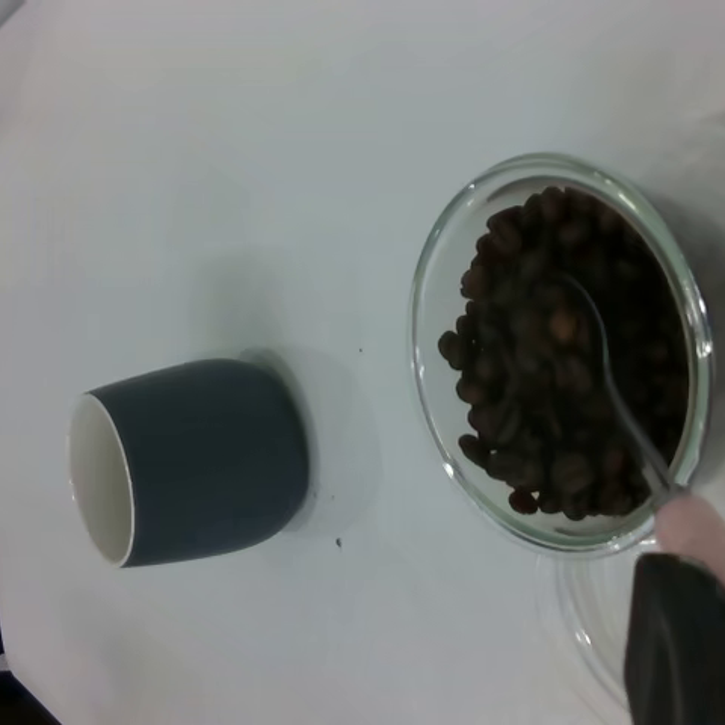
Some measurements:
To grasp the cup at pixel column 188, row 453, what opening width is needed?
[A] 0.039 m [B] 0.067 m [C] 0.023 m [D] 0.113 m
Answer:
D
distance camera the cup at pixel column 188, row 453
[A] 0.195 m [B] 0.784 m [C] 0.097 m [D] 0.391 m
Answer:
D
